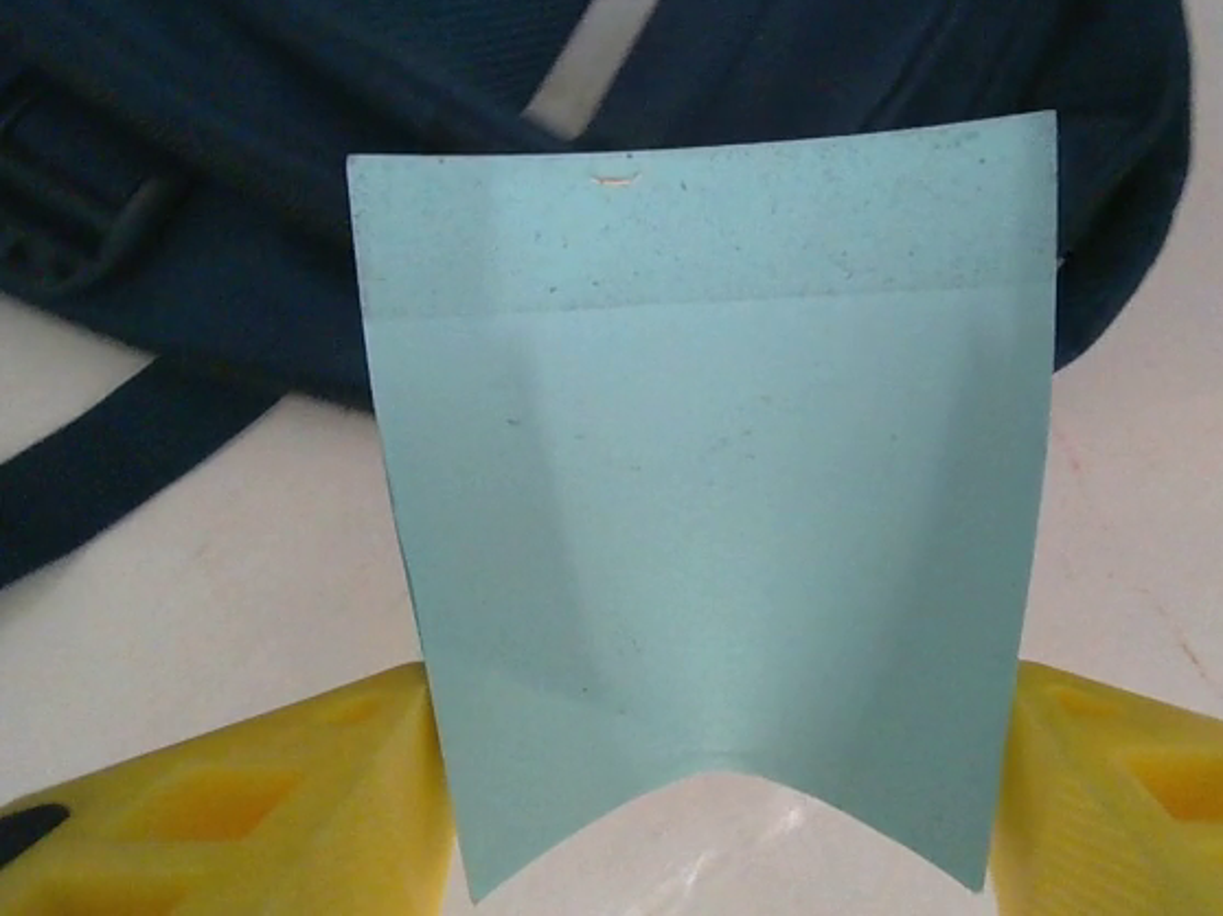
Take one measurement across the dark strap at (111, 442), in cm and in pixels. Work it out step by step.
True span ≈ 2.3 cm
Opposite edges: (90, 411), (149, 498)
Span in the image = √((149 − 90)² + (498 − 411)²) = 105 px
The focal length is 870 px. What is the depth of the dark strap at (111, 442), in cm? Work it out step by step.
Distance = focal length × true span / span in the image = 870 × 2.3 / 105 = 19.1 cm
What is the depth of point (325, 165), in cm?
14.8
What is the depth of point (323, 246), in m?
0.17
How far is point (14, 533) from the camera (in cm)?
17.5
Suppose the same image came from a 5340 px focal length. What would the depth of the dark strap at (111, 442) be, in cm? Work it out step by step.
Distance = focal length × true span / span in the image = 5340 × 2.3 / 105 = 117.0 cm
